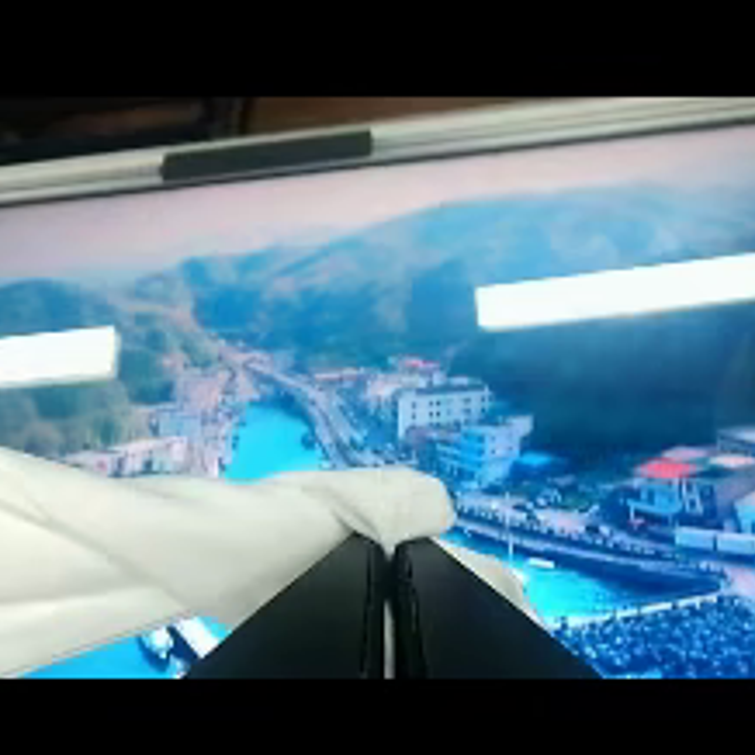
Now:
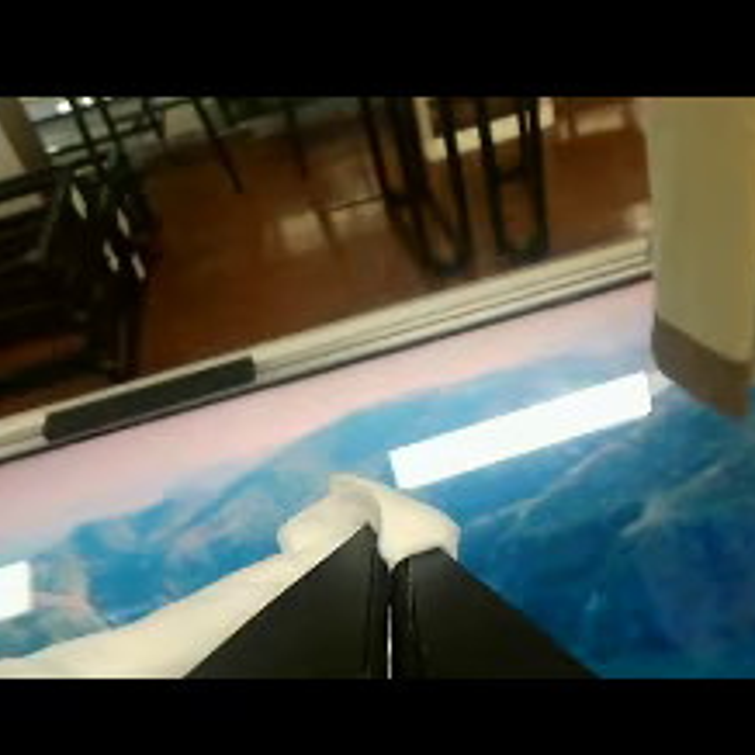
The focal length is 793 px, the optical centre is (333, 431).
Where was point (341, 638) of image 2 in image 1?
on the gripper
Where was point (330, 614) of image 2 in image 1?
on the gripper
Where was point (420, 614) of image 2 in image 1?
on the gripper
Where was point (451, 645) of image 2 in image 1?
on the gripper
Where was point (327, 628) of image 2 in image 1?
on the gripper
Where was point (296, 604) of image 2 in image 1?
on the gripper
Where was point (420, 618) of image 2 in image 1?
on the gripper
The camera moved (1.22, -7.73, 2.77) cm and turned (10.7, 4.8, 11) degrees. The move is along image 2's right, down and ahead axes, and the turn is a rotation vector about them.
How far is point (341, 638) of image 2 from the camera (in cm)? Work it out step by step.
In image 1: it moves with the camera, so can't triangulate
Estimated depth ~ 11.0 cm
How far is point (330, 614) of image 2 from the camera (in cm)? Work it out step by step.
In image 1: it moves with the camera, so can't triangulate
Estimated depth ~ 11.7 cm
